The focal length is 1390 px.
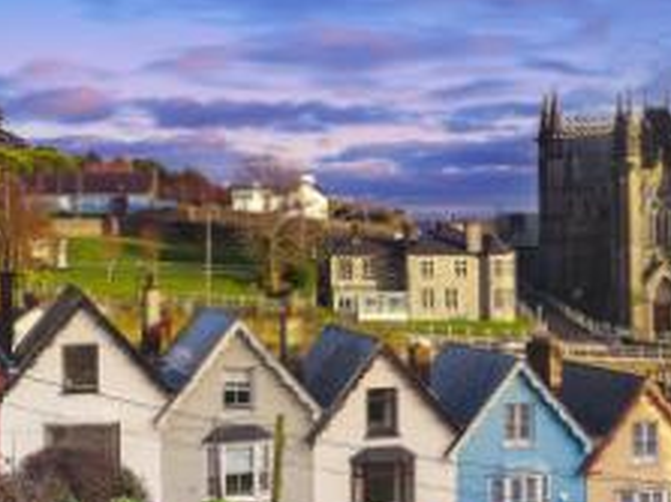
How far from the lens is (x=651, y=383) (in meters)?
37.3

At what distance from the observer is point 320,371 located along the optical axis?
39461mm

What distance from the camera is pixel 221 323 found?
37934 mm

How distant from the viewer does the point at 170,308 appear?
70.9 metres

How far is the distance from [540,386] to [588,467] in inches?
101

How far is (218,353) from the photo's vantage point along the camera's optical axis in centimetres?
3520

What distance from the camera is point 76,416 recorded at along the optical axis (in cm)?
3489

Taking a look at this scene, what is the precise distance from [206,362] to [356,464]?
4.63 meters

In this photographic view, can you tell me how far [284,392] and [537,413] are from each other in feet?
22.2

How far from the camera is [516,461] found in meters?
36.8

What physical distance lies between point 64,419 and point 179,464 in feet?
9.87

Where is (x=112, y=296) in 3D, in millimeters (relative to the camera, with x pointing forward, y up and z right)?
(78421, -2417, -12188)

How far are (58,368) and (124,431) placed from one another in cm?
225

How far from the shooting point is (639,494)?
3744cm

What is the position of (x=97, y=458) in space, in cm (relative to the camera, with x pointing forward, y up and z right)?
(3335, -478, -546)

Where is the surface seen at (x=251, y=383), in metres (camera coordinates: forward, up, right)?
(35.80, -3.32, -2.09)

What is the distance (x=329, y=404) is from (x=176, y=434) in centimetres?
400

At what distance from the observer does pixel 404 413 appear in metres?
36.4
